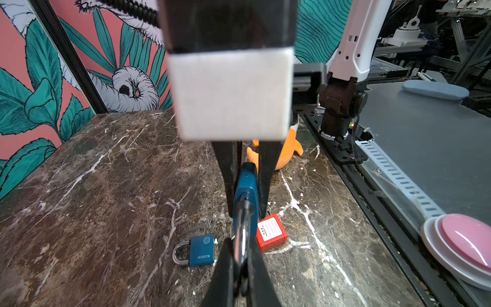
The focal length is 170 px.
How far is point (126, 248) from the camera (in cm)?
27.4
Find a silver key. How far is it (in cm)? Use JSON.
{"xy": [208, 225], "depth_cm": 29.4}
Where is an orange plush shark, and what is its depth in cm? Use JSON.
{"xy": [292, 146], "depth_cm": 38.0}
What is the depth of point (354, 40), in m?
0.32
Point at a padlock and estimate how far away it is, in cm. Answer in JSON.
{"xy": [202, 254], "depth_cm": 24.9}
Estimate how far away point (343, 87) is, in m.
0.36
